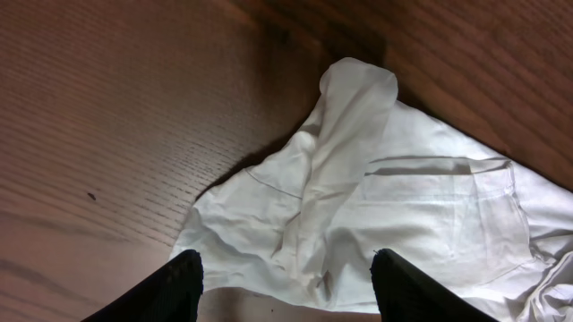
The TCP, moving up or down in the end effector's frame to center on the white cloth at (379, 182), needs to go 1.4 inches down.
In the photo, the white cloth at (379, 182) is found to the right of the gripper.
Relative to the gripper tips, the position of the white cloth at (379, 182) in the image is higher.
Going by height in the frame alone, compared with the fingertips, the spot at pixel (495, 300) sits lower.
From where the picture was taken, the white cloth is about 8.4 inches away.
